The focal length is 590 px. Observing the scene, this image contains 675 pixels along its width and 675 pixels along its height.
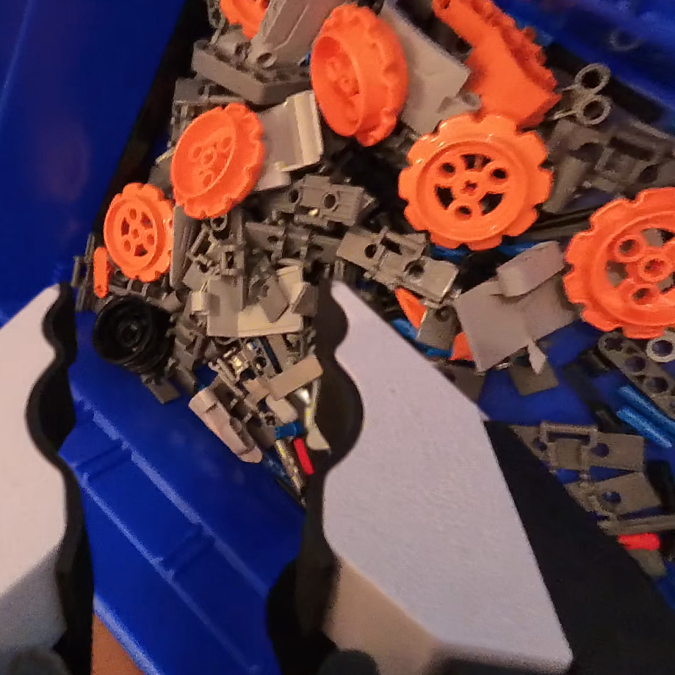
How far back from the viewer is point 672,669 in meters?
0.07

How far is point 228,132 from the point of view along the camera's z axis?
0.653 feet

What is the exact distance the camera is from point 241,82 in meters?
0.20

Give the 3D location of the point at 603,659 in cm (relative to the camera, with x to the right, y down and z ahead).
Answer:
(2.5, 3.3, 6.8)

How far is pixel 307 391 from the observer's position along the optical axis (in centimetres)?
23.6

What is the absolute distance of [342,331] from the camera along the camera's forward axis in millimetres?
118

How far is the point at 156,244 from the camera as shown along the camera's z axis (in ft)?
0.75

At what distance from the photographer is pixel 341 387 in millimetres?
103

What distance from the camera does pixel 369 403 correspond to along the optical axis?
98mm

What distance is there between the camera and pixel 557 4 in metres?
0.16
